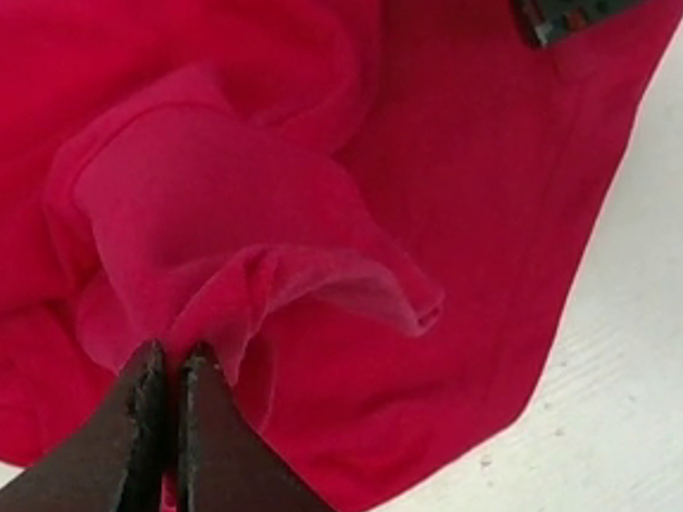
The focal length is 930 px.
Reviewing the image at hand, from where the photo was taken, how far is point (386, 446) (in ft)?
1.229

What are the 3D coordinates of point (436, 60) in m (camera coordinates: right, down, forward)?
(0.037, -0.078, 0.376)

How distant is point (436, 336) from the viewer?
14.94 inches

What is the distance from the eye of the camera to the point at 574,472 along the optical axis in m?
0.394

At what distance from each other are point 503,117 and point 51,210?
18.1 centimetres

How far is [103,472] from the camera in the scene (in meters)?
0.091

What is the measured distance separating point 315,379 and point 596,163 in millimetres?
142

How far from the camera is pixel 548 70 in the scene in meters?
0.383

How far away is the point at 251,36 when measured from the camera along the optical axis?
0.348 metres

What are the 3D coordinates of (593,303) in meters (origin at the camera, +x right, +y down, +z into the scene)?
(0.101, 0.019, 0.393)

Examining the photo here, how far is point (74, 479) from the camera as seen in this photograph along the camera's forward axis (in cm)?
8.9

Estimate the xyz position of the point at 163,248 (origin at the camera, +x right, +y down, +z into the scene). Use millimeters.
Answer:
(-40, -2, 203)

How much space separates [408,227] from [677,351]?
123 millimetres

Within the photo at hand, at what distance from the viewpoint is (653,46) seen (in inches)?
15.27

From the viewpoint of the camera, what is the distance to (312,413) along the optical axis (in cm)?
37.0

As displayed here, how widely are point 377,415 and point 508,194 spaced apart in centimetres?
10.3

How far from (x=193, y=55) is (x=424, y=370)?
153 mm

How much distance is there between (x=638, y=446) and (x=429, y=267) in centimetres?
11.5
